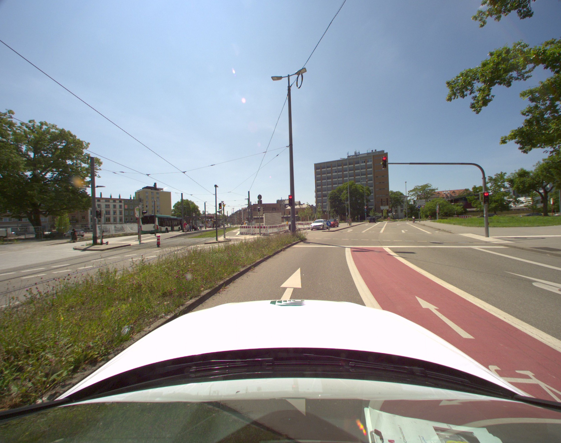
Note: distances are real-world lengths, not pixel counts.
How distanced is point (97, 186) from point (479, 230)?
108 feet

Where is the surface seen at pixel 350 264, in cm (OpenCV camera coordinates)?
(224, 145, 705)

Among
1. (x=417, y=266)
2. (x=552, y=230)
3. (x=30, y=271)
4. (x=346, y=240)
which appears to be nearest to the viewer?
(x=417, y=266)

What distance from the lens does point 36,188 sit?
106 ft

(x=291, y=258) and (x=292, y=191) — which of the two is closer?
(x=291, y=258)

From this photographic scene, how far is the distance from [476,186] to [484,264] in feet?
304

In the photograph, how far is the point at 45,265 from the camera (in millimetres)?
9077

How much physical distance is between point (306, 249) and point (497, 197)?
91.7 m

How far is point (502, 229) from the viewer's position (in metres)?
19.0

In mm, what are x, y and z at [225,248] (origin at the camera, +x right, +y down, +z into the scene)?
(-2264, 1065, 8023)

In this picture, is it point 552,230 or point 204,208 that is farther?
point 204,208

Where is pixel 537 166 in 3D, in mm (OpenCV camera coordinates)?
(46550, -9813, 38633)

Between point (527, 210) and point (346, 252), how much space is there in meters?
109

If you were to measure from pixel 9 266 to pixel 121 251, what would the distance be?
4.66 m

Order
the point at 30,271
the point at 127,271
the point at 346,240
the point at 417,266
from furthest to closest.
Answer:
the point at 346,240, the point at 30,271, the point at 417,266, the point at 127,271

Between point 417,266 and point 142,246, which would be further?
point 142,246

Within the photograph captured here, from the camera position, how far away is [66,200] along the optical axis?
3660cm

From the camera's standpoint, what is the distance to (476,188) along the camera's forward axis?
74.2 metres

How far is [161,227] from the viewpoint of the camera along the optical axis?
112 ft

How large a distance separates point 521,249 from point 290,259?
1055cm

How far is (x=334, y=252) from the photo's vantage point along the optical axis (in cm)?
971

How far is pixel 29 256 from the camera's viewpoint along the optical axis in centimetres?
1273

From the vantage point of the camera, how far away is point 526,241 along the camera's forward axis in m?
11.6
